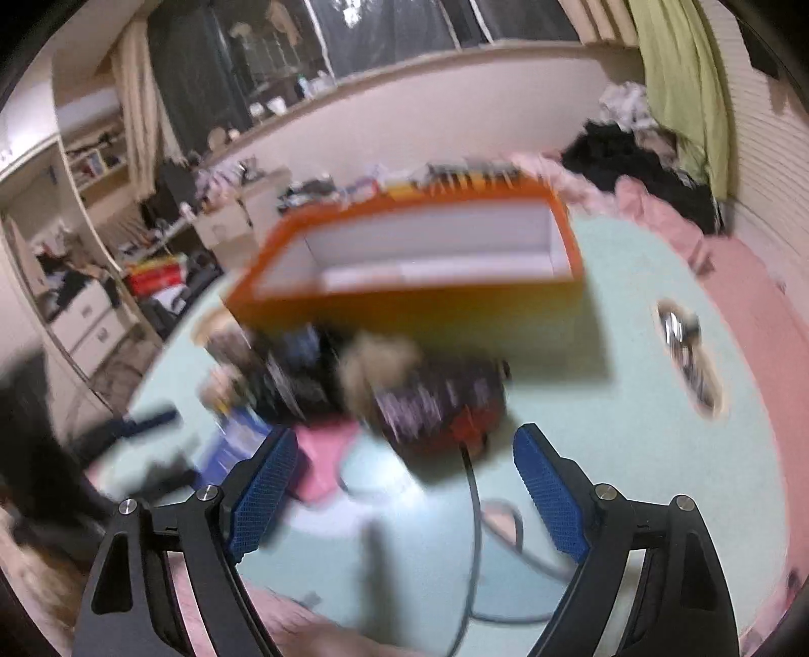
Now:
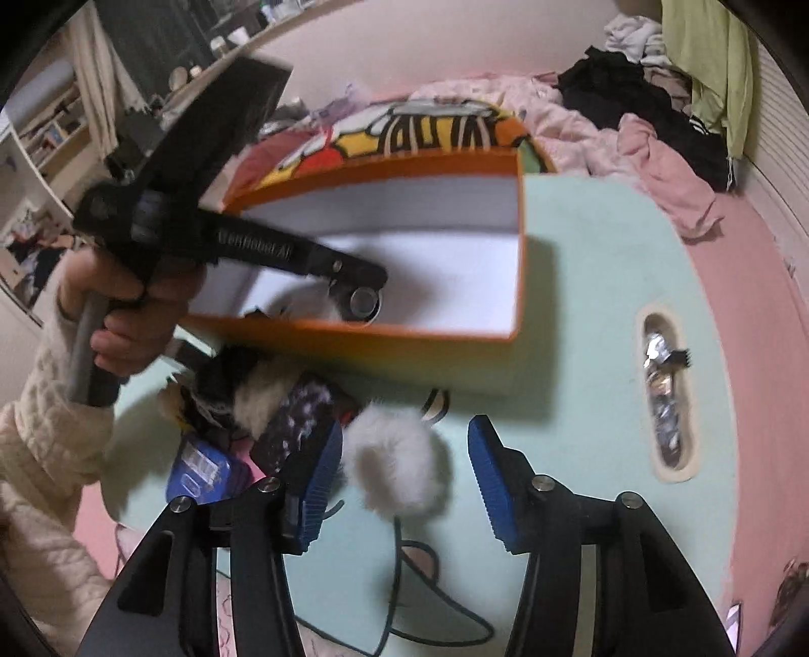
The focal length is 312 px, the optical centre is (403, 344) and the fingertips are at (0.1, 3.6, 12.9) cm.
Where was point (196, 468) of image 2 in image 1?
[240, 443]
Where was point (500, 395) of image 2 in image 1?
[561, 354]
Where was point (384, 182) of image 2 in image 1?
[427, 217]
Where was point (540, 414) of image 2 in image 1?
[592, 375]
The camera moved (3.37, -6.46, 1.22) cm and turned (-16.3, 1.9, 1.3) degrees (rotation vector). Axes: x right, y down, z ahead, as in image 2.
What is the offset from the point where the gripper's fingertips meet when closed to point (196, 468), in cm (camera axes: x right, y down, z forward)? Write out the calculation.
In image 1: (240, 443)
Lens distortion: too large to triangulate
Estimated depth ≈ 15.9 cm
Right of the camera ≈ -13.5 cm
Down from the camera ≈ 8.1 cm
Offset = (right, down, depth) − fingertips = (-13.5, 8.1, 15.9) − (0.1, 3.6, 12.9) = (-13.6, 4.5, 3.0) cm
Between the fingers? no
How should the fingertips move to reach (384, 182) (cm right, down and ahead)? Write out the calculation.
In image 1: (427, 217)
Lens distortion: large, but it mostly cancels out here
Without the rotation = (427, 217) rotated by (16.3, -1.9, -1.3) degrees = (415, 96)
Shift in y = 96 − 182 = -86 px
Pixels from centre = 96 − 344 = -248 px
Depth = (focal length × move down − pixels from centre × move ahead) / shift = (312 × (-6.46) − (-248) × 1.22) / (-86) = (-2015.52 − (-302.56)) / (-86) = -1712.96 / (-86) = 19.9 cm
Right of the camera ≈ -1.3 cm
Down from the camera ≈ -11.4 cm
Offset = (right, down, depth) − fingertips = (-1.3, -11.4, 19.9) − (0.1, 3.6, 12.9) = (-1.4, -15.0, 7.0) cm
Between the fingers? no
